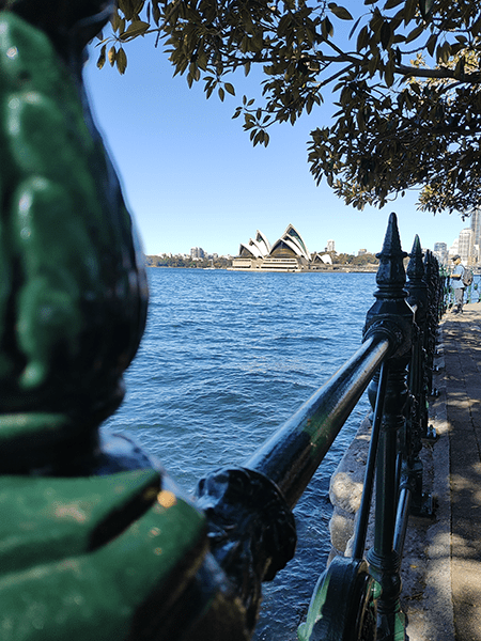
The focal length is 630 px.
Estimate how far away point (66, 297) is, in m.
0.840
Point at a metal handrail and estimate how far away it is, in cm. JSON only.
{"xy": [316, 423], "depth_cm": 120.1}
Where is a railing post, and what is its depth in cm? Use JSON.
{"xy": [390, 428], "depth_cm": 195.4}
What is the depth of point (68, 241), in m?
0.840
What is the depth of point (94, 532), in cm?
82.8
